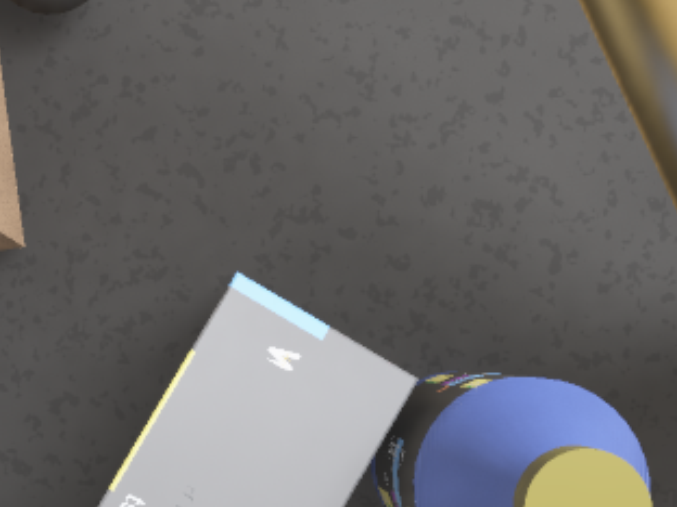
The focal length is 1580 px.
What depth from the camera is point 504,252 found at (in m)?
0.56

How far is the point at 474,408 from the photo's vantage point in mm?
423

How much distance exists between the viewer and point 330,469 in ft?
1.49

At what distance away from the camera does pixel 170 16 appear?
55.3 cm

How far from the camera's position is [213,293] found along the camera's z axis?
1.800ft

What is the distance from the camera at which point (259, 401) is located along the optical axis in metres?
0.45

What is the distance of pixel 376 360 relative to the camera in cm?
45.8

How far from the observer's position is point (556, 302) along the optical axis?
0.56m

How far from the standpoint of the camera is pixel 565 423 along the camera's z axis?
1.334 feet
